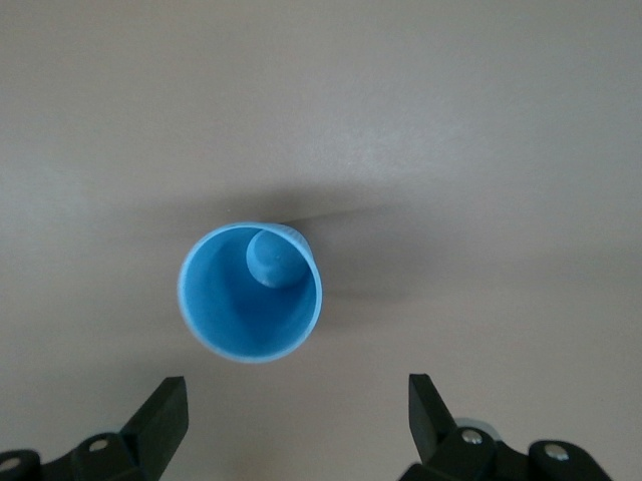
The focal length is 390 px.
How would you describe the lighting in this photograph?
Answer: The lighting is soft and rather dim, with diffuse shadows and faint reflections.
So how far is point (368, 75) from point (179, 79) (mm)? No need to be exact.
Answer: 153 millimeters
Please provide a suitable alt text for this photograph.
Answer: An empty blue cup is seen from above between the black fingers of a gripper.
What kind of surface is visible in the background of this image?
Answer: A plain, smooth, light grey surface
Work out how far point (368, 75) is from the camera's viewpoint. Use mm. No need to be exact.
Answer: 308 millimeters
